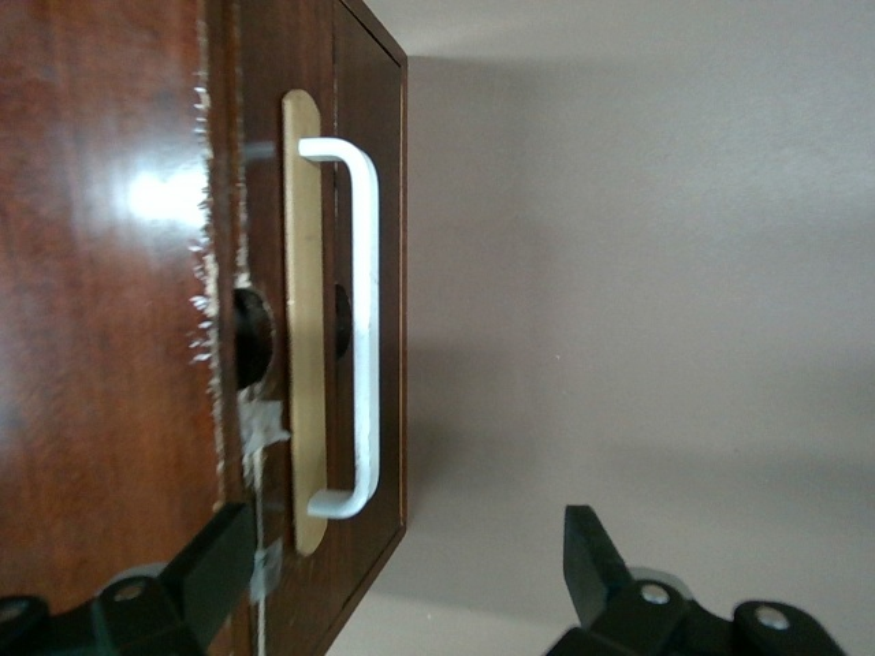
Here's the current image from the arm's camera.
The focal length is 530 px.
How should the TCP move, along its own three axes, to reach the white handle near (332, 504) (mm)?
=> Move the gripper 39 millimeters left, 21 millimeters down and 73 millimeters forward.
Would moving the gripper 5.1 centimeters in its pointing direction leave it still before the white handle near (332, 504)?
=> Yes
